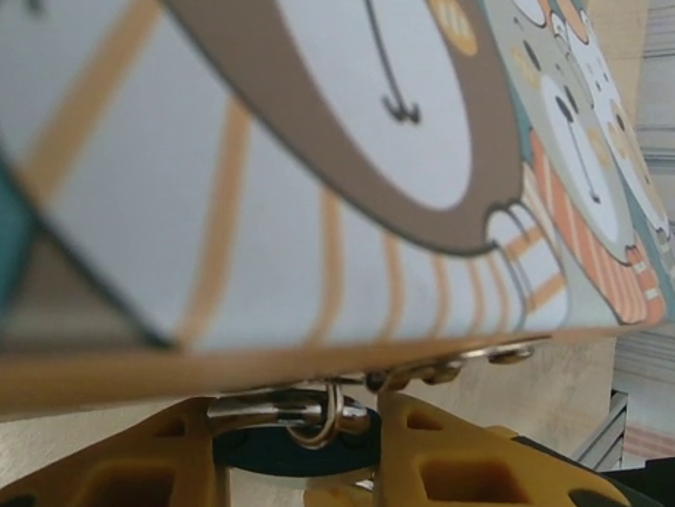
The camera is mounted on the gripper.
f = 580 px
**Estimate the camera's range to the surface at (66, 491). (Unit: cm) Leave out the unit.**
6.6

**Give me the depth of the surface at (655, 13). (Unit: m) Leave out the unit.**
0.595

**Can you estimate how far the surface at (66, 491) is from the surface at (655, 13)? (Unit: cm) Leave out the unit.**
69.3

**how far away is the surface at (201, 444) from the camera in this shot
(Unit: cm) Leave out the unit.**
7.6

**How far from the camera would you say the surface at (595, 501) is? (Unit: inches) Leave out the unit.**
2.6

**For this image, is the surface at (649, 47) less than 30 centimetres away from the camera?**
nope

